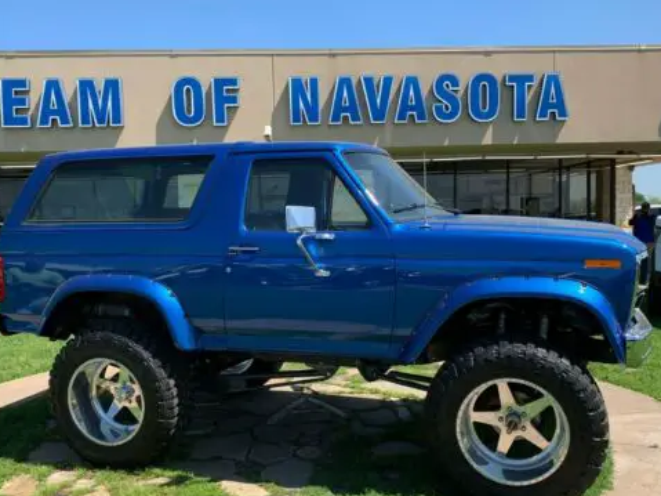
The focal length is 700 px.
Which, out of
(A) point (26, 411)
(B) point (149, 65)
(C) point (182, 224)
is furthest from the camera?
(B) point (149, 65)

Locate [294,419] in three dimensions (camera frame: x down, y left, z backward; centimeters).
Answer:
(136, 28, -547)

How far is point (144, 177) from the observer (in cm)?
460

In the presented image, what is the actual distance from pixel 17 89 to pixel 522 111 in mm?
9379

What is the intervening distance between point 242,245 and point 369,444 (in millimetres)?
1730

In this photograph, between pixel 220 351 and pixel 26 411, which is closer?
pixel 220 351

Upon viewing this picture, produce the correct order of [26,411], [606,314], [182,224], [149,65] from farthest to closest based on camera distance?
[149,65], [26,411], [182,224], [606,314]

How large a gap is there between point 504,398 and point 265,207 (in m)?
1.82

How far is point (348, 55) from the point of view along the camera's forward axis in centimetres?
1325

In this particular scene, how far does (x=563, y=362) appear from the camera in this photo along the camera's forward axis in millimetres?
3744

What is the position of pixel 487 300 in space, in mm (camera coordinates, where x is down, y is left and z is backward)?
(296, -885, -3918)

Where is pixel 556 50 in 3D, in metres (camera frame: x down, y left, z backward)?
(-3.68, -4.23, -13.24)

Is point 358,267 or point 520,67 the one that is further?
point 520,67

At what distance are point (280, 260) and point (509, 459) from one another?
1748 mm

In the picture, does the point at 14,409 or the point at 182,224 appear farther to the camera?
the point at 14,409

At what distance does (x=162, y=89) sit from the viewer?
13129 millimetres

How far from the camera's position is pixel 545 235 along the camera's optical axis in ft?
12.6

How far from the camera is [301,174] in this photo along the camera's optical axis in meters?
4.31

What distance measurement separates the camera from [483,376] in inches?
150

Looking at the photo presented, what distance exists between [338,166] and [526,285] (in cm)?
130

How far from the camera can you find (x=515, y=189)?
18862 millimetres

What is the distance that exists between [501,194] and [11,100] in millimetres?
12126

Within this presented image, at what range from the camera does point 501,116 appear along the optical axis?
43.6ft
